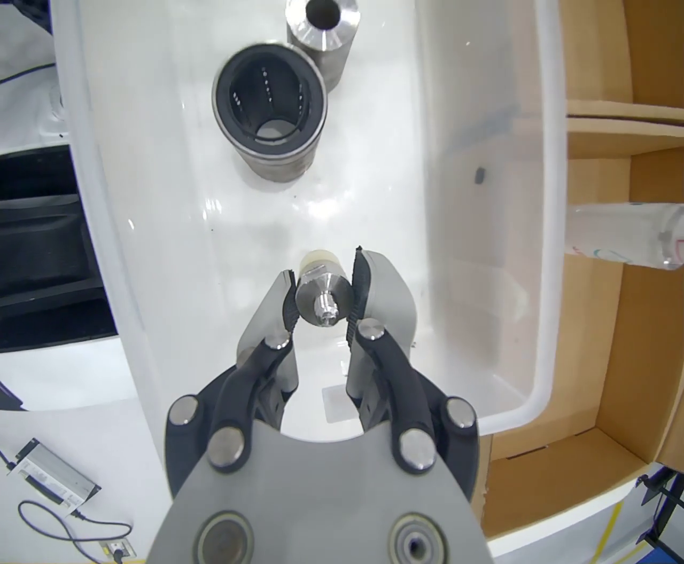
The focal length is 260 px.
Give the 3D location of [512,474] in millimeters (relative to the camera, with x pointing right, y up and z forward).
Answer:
(189, -211, 245)

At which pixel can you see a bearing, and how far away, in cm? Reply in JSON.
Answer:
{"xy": [272, 161], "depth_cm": 11.9}

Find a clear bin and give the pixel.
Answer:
(551, 214)

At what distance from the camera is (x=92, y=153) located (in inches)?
3.38

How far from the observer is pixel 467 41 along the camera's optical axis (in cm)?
13.3

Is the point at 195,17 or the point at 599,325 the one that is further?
the point at 599,325

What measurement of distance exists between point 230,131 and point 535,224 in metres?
0.148

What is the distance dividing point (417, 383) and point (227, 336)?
169mm

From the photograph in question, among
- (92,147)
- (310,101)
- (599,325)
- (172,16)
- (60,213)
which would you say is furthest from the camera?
(60,213)

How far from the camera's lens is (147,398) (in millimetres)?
101

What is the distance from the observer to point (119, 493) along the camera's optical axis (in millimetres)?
739

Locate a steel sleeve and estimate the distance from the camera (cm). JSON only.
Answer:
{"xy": [321, 52], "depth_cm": 12.8}

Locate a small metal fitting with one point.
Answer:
(318, 301)

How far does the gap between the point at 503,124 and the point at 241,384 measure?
0.534ft

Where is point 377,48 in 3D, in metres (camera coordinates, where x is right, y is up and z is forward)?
(0.032, 0.160, 0.174)

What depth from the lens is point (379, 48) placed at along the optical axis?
0.174 metres

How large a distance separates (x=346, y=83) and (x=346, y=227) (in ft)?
0.335

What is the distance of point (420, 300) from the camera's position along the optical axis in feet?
0.706

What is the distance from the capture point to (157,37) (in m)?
0.152

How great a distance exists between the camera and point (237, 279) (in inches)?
7.64

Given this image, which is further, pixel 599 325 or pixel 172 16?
pixel 599 325
